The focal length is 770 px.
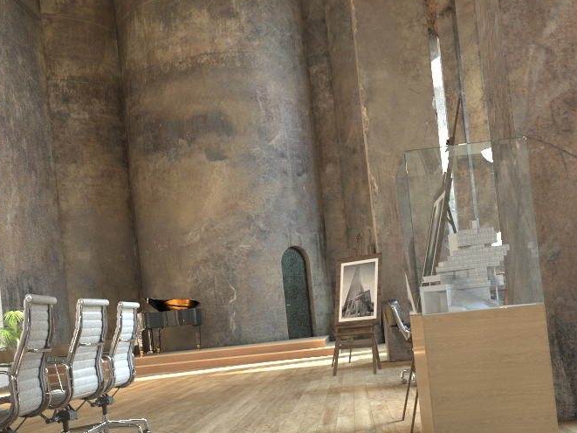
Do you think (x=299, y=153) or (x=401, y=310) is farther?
(x=299, y=153)

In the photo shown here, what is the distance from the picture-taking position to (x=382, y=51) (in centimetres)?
1204

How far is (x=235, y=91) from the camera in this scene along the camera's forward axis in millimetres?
18973

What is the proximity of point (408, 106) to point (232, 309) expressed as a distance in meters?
8.03

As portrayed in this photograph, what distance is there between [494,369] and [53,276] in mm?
15837

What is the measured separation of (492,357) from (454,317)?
0.88 feet

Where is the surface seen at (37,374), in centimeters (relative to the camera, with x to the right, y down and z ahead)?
(-134, 84, 402)

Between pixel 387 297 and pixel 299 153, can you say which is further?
pixel 299 153

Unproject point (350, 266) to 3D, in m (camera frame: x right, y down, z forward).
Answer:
(0.83, 0.67, 10.21)

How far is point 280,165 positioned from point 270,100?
63.1 inches

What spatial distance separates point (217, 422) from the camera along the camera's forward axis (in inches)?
240

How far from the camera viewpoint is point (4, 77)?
17.0 m

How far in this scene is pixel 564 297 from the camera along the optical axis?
4.59m

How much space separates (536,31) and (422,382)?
228 cm

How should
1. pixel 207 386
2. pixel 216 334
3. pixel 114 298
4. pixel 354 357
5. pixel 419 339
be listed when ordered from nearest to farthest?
1. pixel 419 339
2. pixel 207 386
3. pixel 354 357
4. pixel 216 334
5. pixel 114 298

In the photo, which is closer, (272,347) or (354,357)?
(354,357)

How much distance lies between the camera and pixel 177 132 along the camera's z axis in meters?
19.0

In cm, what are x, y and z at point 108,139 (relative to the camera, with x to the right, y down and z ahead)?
(-467, -198, 2025)

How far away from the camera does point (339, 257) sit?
20.1m

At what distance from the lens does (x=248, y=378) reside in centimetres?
1103

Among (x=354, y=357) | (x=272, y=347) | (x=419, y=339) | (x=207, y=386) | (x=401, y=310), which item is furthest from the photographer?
(x=272, y=347)

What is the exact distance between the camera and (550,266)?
462 centimetres

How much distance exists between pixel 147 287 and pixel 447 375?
16.4 m
